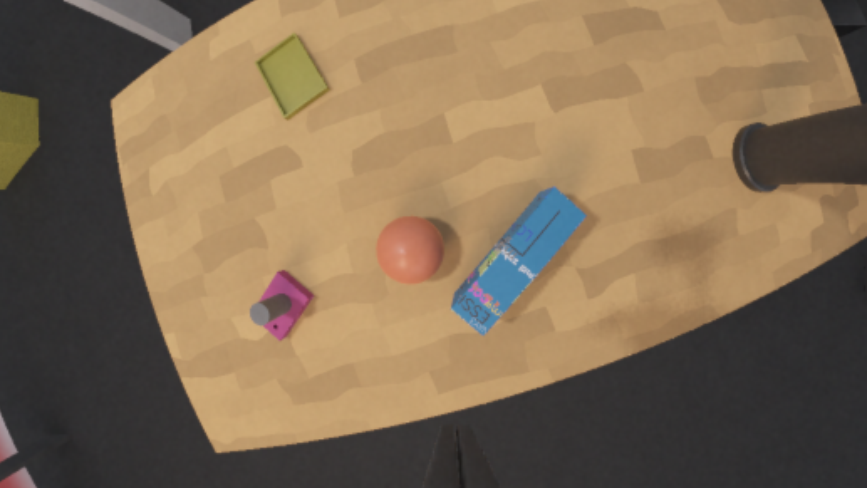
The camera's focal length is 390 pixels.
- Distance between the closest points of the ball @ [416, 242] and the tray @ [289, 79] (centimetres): 17.9cm
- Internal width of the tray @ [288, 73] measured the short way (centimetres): 5.8cm
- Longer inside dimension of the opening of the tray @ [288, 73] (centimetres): 9.0cm
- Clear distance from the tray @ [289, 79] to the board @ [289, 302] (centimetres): 18.1cm
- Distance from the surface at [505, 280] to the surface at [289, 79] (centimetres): 34.8cm
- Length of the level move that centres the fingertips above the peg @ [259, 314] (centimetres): 21.7cm
